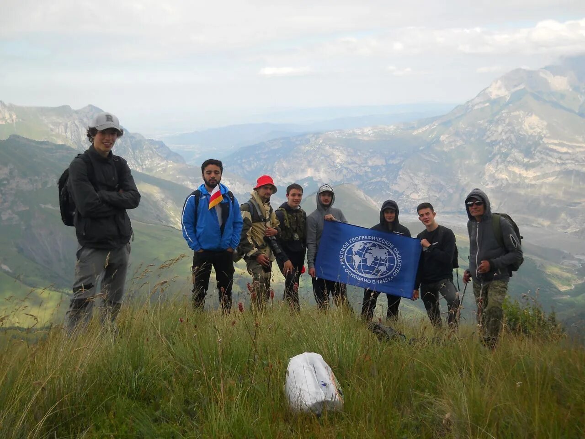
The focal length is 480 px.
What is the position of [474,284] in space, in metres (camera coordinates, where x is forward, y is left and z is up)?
(7.64, -2.90, -1.04)

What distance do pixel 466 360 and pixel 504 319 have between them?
1.77m

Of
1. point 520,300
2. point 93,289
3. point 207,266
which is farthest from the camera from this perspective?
point 520,300

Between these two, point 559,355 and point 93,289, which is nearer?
point 559,355

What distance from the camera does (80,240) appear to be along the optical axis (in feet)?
19.7

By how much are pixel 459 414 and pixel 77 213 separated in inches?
197

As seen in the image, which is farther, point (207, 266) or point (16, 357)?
point (207, 266)

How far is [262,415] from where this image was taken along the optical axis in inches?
133

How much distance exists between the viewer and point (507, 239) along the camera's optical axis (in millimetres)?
7367

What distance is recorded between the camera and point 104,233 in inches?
240

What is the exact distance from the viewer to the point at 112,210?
6.21m

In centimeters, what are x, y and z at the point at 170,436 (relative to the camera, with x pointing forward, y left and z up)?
(329, 83, -149)

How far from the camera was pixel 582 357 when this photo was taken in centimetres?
398

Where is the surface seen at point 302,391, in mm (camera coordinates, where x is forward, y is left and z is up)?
(3602, -74, -1288)

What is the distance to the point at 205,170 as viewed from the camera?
7773 mm

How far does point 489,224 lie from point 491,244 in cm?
33

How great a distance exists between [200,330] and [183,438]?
1.68 m

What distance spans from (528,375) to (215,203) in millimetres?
5098

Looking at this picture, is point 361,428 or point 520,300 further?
point 520,300

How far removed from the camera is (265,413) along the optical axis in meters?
3.40

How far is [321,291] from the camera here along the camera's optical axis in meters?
8.91

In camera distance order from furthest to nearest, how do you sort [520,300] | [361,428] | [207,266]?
[520,300] → [207,266] → [361,428]

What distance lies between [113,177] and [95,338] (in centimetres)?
261
